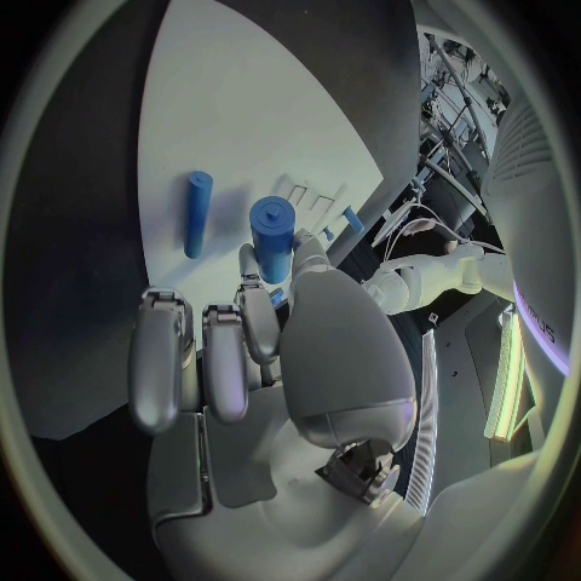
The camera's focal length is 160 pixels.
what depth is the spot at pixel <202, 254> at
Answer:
13.4cm.
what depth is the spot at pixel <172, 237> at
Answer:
9.9cm.
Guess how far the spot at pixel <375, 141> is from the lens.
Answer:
16.8cm.
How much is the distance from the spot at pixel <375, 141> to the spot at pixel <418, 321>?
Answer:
321.8cm.
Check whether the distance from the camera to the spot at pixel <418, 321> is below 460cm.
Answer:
Yes.
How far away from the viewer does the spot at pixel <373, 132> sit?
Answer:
15.0cm.
